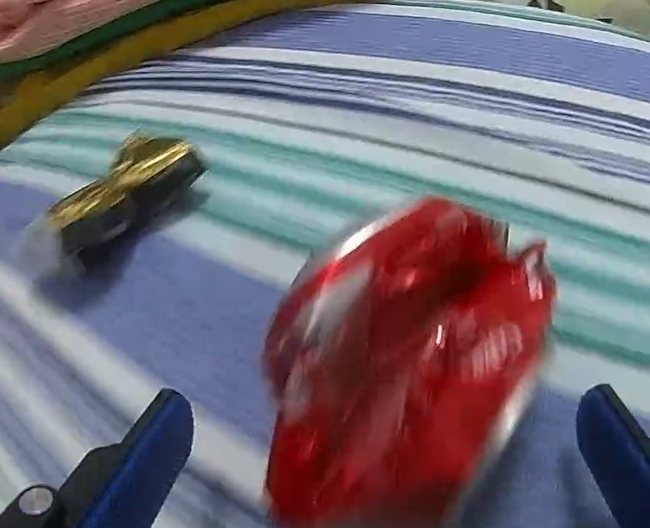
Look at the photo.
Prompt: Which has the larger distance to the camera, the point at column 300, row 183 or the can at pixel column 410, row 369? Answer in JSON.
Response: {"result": "point at column 300, row 183"}

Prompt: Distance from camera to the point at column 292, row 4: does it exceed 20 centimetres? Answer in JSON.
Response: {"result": true}

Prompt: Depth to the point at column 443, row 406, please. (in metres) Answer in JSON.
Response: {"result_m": 0.090}

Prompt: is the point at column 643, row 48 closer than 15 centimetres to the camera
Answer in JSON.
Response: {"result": false}

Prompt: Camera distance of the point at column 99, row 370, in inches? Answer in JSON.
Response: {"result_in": 6.8}

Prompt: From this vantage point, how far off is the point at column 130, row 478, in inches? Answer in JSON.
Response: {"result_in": 3.4}

